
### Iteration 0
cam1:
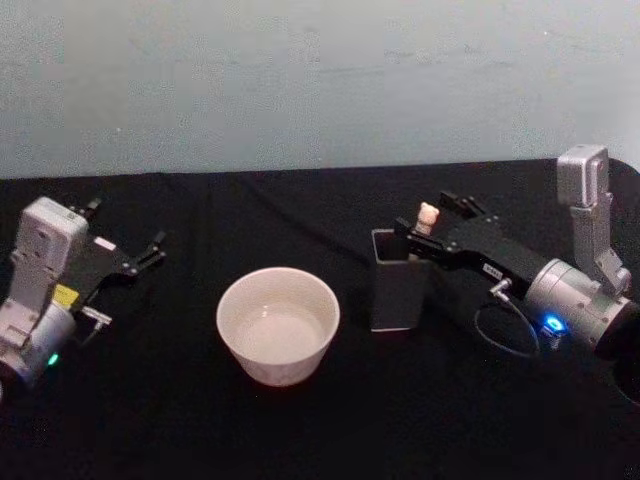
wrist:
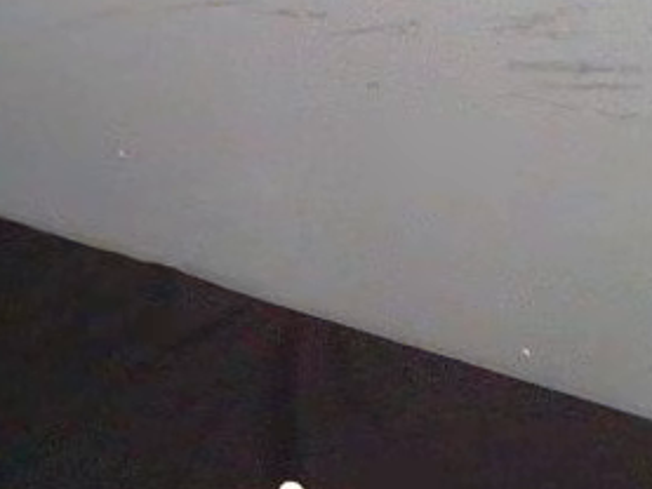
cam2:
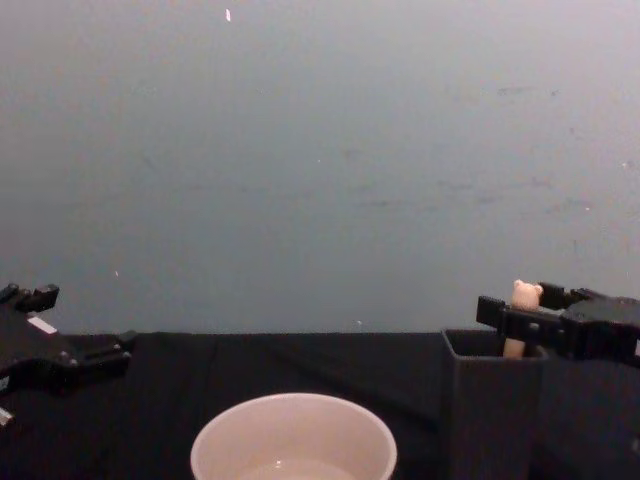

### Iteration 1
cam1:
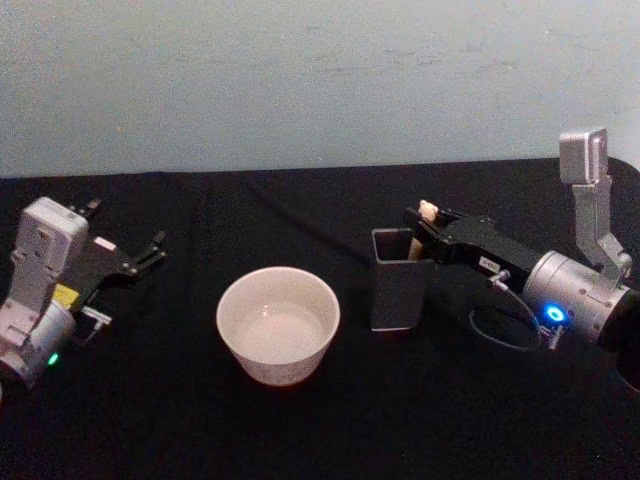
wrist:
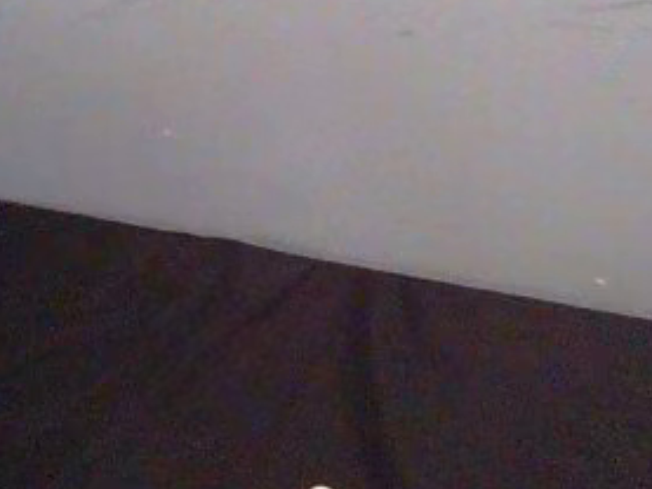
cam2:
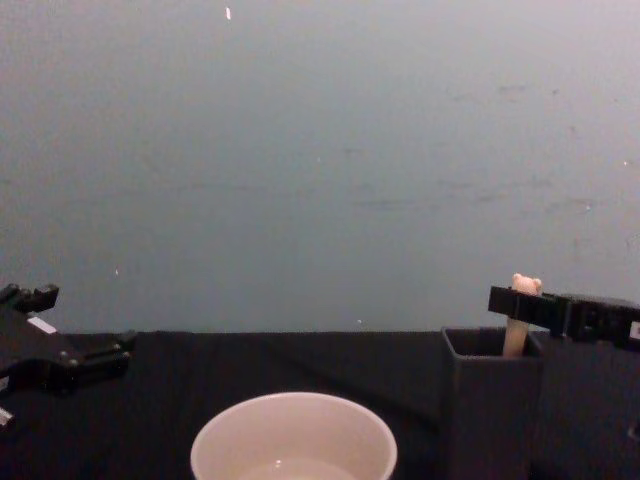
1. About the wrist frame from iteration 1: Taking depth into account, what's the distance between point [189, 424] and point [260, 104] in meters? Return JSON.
{"estimate_m": 0.191}
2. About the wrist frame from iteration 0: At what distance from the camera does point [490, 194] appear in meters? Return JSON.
{"estimate_m": 0.446}
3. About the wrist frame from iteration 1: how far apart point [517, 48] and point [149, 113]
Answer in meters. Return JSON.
{"estimate_m": 0.275}
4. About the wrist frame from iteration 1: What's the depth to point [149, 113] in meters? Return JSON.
{"estimate_m": 0.605}
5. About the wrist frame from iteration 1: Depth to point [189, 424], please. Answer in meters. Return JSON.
{"estimate_m": 0.457}
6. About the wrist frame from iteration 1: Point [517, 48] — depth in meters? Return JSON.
{"estimate_m": 0.418}
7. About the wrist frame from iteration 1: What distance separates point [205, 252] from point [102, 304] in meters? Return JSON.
{"estimate_m": 0.074}
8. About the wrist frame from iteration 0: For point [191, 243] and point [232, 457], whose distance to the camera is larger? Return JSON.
{"estimate": "point [191, 243]"}
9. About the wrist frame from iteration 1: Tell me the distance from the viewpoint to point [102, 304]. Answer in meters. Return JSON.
{"estimate_m": 0.580}
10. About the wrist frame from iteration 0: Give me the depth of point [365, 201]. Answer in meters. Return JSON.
{"estimate_m": 0.494}
